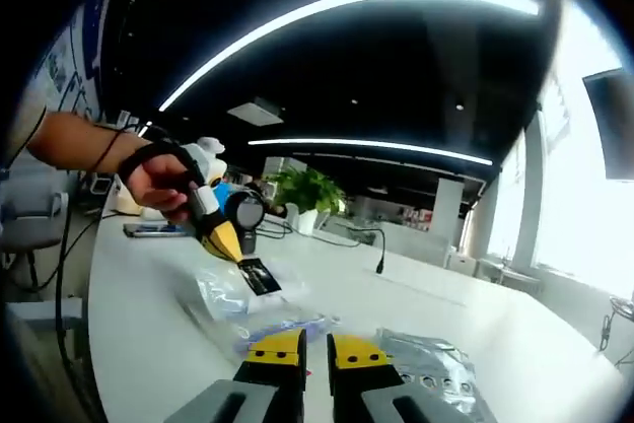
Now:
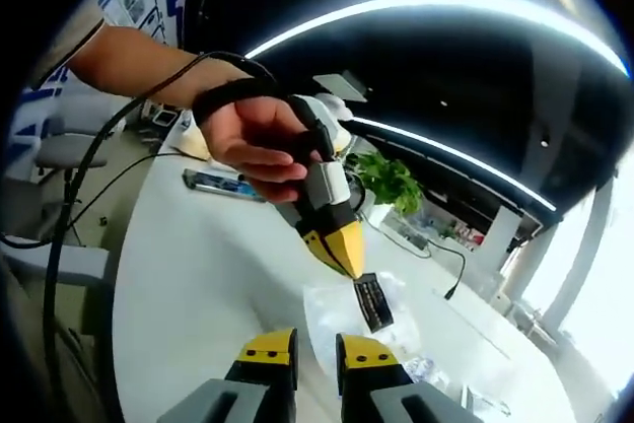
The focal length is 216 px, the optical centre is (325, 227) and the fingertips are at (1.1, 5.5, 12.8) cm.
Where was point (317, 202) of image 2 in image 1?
[198, 215]
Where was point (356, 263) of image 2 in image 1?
[232, 249]
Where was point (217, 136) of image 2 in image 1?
[136, 189]
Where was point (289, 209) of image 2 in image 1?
[189, 227]
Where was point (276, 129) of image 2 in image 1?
[168, 174]
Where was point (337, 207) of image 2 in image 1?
[211, 215]
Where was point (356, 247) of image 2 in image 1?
[229, 237]
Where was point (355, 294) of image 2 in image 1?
[241, 273]
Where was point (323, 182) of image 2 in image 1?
[197, 200]
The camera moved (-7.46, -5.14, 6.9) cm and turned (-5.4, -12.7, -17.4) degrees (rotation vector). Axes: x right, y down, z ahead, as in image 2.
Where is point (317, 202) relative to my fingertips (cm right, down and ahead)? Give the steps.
Match in image 1: (198, 215)
Lens distortion: too large to triangulate
Depth ≈ 16.8 cm
Right of the camera = (x - centre x) * depth / focal length = (317 - 325) * 16.8 / 216 = -0.6 cm
Down from the camera = (y - centre y) * depth / focal length = (202 - 227) * 16.8 / 216 = -1.9 cm
From the fingertips = (right, down, depth) - fingertips = (-0.6, -1.9, 16.8) - (1.1, 5.5, 12.8) = (-1.7, -7.4, 4.0) cm
Between the fingers? no
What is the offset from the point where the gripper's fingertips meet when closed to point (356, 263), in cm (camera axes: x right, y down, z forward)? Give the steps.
Match in image 1: (232, 249)
Lens distortion: too large to triangulate
Depth ≈ 17.2 cm
Right of the camera = (x - centre x) * depth / focal length = (356 - 325) * 17.2 / 216 = 2.5 cm
Down from the camera = (y - centre y) * depth / focal length = (263 - 227) * 17.2 / 216 = 2.9 cm
From the fingertips = (right, down, depth) - fingertips = (2.5, 2.9, 17.2) - (1.1, 5.5, 12.8) = (1.4, -2.6, 4.4) cm
Between the fingers? no
